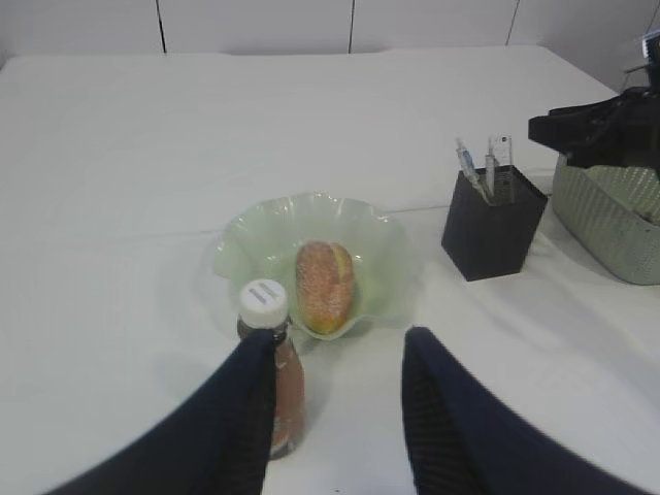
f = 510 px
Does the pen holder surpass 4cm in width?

Yes

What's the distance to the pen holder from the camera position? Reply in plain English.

The distance from the camera to the pen holder comes out to 55.3cm.

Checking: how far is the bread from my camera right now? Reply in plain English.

From where the picture was taken, the bread is about 50.8cm away.

